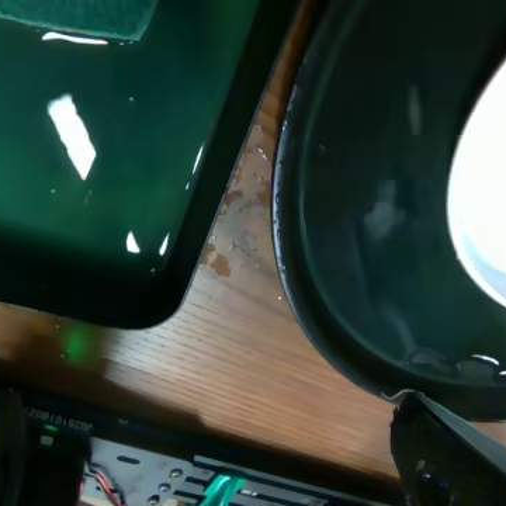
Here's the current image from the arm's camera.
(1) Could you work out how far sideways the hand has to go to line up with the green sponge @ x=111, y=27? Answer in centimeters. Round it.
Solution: Left: 3 cm
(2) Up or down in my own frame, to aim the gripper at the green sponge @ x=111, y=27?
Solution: Up
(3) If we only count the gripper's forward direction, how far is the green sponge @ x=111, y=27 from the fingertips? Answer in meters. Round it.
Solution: Roughly 0.10 m
